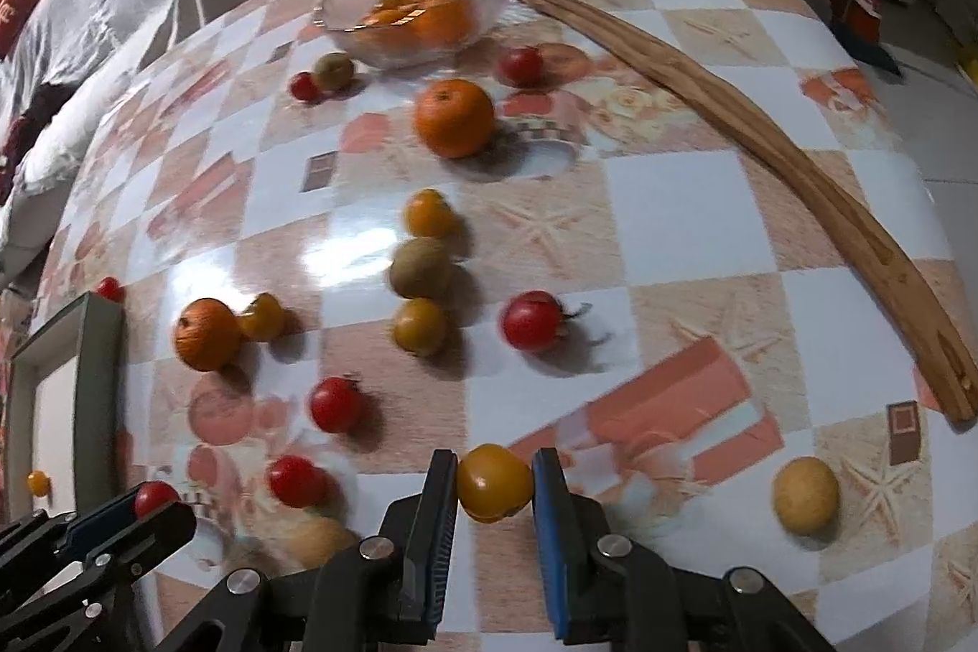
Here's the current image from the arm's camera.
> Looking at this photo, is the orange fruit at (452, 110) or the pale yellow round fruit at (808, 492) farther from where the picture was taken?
The orange fruit is further away.
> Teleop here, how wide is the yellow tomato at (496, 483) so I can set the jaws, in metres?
roughly 0.021 metres
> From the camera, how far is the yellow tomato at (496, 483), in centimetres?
About 11.0 centimetres from the camera.
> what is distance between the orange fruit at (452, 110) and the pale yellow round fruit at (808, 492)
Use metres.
Best guess: 0.198 metres.
